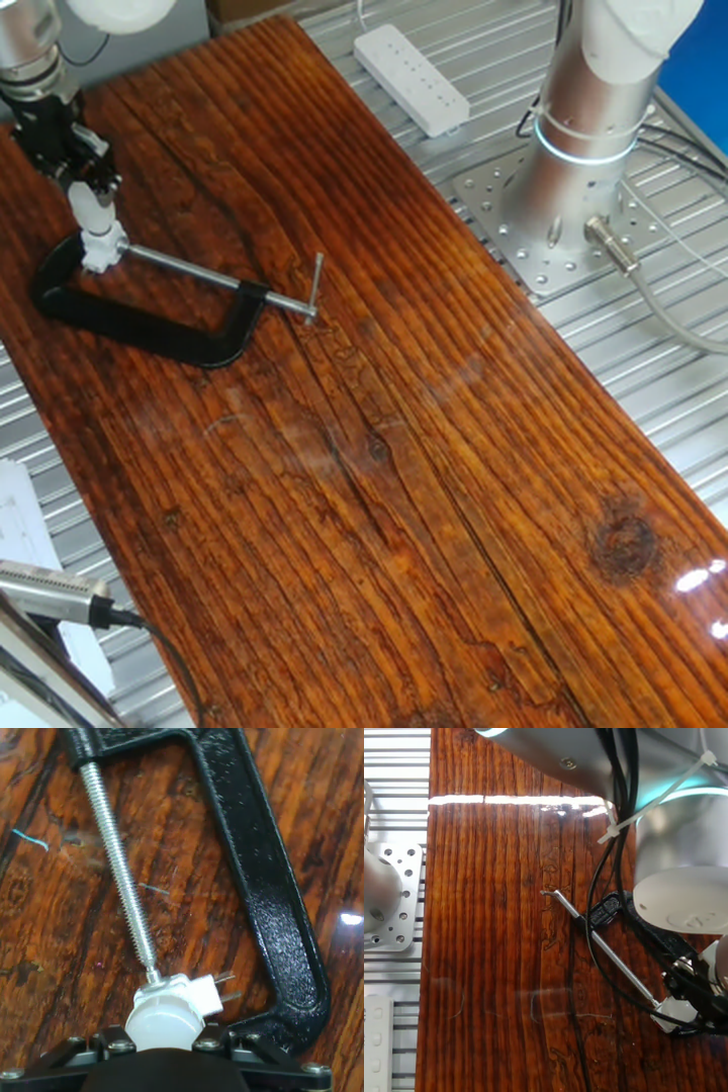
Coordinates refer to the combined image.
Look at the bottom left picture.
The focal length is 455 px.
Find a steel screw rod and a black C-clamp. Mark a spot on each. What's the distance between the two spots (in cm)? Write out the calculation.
Steel screw rod: at (118, 855), depth ≈ 34.0 cm
Black C-clamp: at (276, 940), depth ≈ 34.8 cm
Difference across the image ≈ 13.6 cm
Depth difference = 34.8 − 34.0 = 0.8 cm
Total distance = √(difference across the image² + depth difference²) = √(13.6² + 0.8²) = 13.6 cm
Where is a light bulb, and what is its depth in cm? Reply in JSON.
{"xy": [164, 1021], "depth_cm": 22.7}
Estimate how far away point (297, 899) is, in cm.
34.7
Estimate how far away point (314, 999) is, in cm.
34.7
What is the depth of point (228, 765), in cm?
34.9
